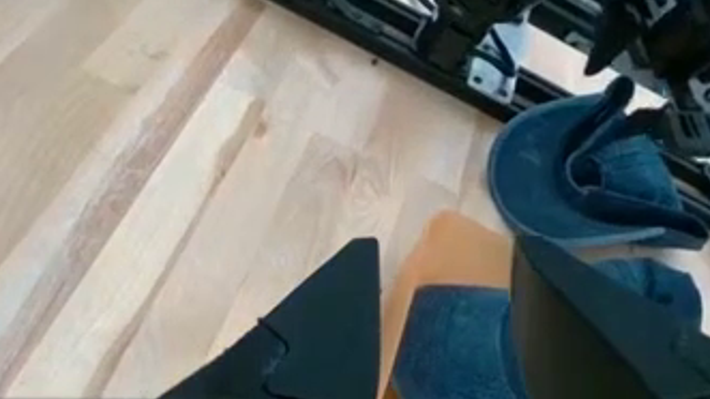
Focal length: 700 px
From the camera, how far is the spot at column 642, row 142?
Maybe 27.0 inches.
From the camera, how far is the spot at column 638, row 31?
Maybe 23.3 inches.
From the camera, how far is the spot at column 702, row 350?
Maybe 2.7 inches.
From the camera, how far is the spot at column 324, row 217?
Maybe 22.0 inches.
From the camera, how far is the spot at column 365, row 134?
Maybe 24.7 inches.
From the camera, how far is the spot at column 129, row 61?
Maybe 22.5 inches.
